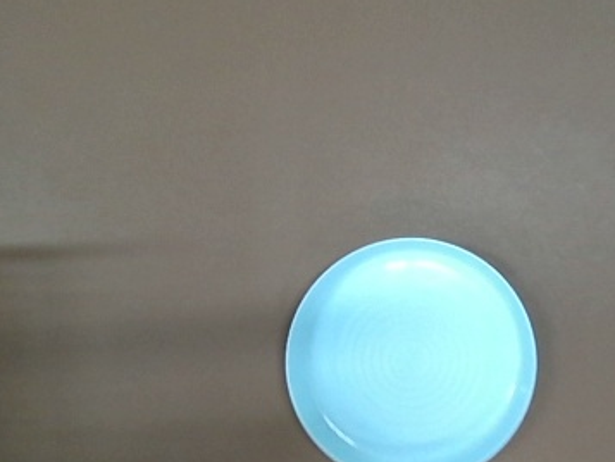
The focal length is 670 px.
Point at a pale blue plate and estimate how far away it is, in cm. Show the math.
Position in the image: (412, 352)
Opposite edges: (286, 362), (536, 362)
Apparent size = 536 - 286 = 250 px
Actual size ≈ 18.3 cm
Distance = focal length × actual size / apparent size = 670 × 18.3 / 250 = 49.0 cm
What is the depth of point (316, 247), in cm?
49.2
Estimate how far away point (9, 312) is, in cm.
49.5
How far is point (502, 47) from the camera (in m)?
0.475
